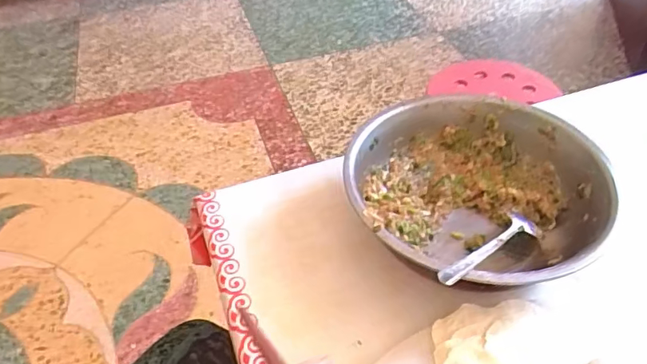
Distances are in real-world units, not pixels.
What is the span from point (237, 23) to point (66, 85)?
0.755m

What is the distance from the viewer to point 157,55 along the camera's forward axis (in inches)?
82.59

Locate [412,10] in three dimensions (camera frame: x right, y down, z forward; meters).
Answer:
(0.417, -0.803, 2.367)

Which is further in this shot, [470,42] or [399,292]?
[470,42]

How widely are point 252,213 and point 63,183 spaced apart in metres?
1.196

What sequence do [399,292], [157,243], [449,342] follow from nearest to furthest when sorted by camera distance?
[449,342] → [399,292] → [157,243]

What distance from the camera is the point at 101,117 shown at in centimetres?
176.0

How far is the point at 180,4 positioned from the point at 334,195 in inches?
86.78

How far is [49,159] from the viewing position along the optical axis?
5.300 feet

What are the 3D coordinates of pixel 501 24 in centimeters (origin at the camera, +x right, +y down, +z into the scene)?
(75.9, -67.4, 215.8)

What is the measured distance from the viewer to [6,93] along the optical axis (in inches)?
73.59

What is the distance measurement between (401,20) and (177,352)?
6.551 feet

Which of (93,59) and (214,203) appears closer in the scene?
(214,203)

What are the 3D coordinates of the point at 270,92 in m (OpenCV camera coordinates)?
(-0.193, -0.324, 1.840)

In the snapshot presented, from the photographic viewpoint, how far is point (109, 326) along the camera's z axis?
116.0 cm

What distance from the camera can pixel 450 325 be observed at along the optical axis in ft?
1.364

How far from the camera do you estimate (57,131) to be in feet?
5.604

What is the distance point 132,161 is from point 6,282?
1.651 feet

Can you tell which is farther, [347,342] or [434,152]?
[434,152]

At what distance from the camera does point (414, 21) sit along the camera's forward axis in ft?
7.205

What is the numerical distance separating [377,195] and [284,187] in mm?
116

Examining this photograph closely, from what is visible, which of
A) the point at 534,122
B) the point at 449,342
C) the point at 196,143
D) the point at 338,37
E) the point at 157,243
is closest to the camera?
the point at 449,342

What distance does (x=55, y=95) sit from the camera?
187.9 centimetres
